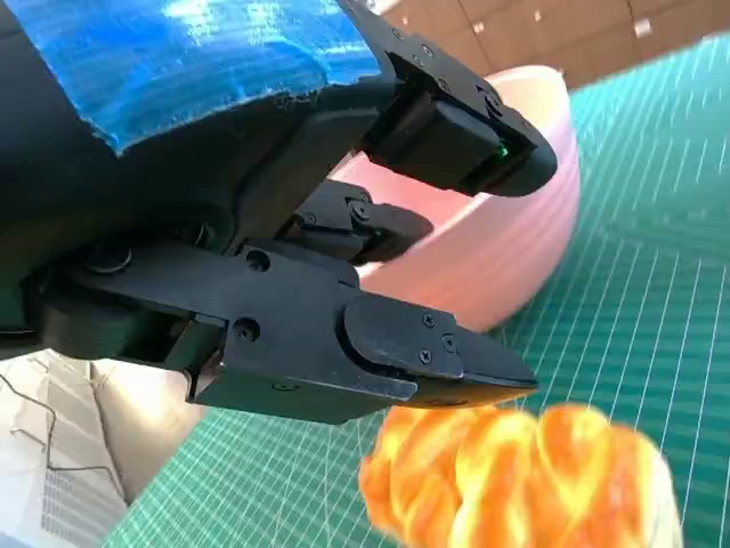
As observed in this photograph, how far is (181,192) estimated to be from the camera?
62mm

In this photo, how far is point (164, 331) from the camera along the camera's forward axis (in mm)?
70

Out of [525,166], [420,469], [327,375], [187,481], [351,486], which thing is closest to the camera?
[327,375]

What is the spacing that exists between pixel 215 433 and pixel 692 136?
15.82 inches

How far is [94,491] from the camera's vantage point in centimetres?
135.2

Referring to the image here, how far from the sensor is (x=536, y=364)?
22.2 cm

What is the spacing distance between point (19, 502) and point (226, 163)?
140.5cm

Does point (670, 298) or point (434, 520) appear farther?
point (670, 298)

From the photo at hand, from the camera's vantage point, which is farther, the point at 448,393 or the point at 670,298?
the point at 670,298

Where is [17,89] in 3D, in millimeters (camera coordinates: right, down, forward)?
(-38, -21, 49)

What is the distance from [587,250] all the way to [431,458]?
17.0 centimetres

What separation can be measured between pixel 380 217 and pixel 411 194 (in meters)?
0.173

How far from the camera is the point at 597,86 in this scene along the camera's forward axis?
43.0cm

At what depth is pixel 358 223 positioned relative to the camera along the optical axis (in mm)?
149

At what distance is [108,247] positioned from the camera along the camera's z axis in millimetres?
61

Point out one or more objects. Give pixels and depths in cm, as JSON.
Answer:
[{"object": "bowl", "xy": [513, 240], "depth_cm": 18.2}, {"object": "bread", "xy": [513, 481], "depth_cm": 13.8}]

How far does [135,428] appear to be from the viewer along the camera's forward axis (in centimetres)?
180.3

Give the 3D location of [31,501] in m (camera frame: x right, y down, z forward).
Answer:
(-0.827, 0.559, 1.104)
